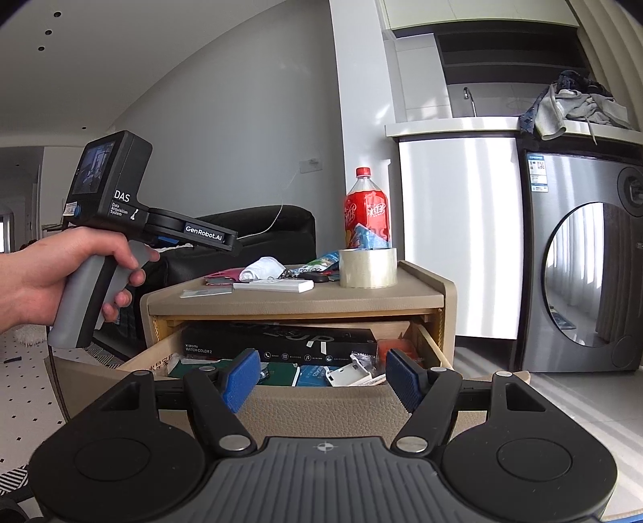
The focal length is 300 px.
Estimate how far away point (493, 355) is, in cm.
106.0
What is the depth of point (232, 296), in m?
0.428
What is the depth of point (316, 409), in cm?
15.9
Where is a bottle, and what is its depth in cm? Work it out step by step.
Location: (365, 204)
Endpoints: (344, 209), (387, 206)
Span in pixels = √((387 − 344)² + (209 − 206)²) = 43 px
Actual span ≈ 8.6 cm
Distance = focal length × actual span / span in pixels = 300 × 8.6 / 43 = 60.0 cm
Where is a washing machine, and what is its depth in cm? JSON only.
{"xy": [579, 273], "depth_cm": 74.5}
